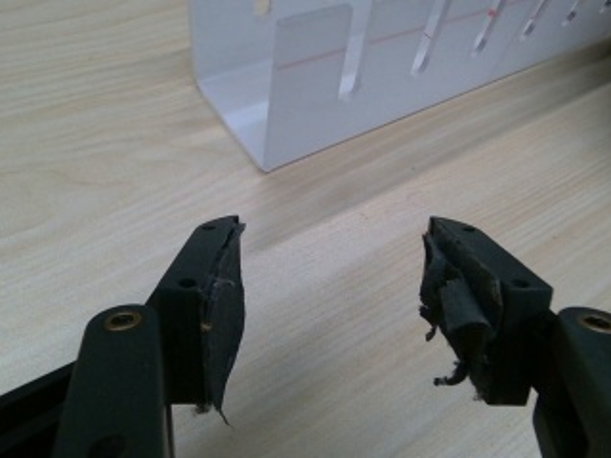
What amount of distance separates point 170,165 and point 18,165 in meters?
0.06

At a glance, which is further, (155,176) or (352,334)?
(155,176)

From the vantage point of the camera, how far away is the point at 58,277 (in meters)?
0.14

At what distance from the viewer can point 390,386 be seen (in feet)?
0.46

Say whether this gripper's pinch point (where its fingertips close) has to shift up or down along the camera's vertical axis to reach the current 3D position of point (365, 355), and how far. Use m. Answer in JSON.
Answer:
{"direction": "down", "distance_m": 0.038}

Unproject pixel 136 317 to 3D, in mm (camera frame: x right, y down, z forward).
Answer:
(-28, 15, 69)

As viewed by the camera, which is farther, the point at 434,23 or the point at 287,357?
the point at 434,23

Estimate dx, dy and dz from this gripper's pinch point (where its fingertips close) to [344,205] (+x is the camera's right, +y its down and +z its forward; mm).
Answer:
(8, -17, 68)

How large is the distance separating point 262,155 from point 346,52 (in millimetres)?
58

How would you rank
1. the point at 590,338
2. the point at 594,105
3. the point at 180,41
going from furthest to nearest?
1. the point at 594,105
2. the point at 180,41
3. the point at 590,338

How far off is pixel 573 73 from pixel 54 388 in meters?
0.33

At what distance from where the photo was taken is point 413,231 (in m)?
0.18

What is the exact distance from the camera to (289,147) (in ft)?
0.58

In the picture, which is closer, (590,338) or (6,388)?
(590,338)

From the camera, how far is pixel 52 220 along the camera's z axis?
15.4 cm

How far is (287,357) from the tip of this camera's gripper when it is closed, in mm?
48

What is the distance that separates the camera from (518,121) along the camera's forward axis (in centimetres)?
23.4

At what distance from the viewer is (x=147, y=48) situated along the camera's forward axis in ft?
0.72

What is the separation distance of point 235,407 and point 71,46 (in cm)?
19.8

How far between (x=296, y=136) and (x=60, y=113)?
0.357 ft

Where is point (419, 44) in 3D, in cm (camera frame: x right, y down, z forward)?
(4.8, -7.8, 17.4)

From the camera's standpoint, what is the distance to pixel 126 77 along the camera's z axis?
20.5 centimetres

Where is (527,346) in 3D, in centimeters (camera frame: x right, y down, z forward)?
(4.0, 2.1, 7.4)

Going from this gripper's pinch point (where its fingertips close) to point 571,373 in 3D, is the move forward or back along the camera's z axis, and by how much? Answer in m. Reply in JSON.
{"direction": "back", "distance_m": 0.051}

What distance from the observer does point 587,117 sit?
24.7 centimetres

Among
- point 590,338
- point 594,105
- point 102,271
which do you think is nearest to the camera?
point 590,338
